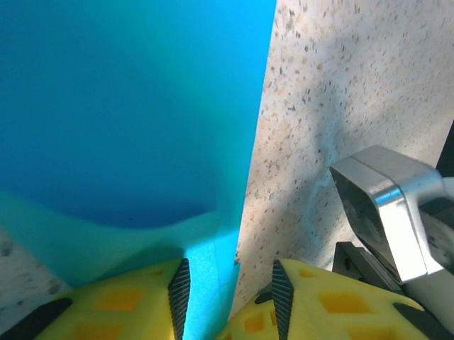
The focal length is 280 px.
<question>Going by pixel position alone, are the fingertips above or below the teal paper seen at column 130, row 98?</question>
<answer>below</answer>
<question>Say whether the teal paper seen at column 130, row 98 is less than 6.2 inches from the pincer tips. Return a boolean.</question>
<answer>true</answer>
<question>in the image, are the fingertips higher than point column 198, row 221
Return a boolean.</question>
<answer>false</answer>
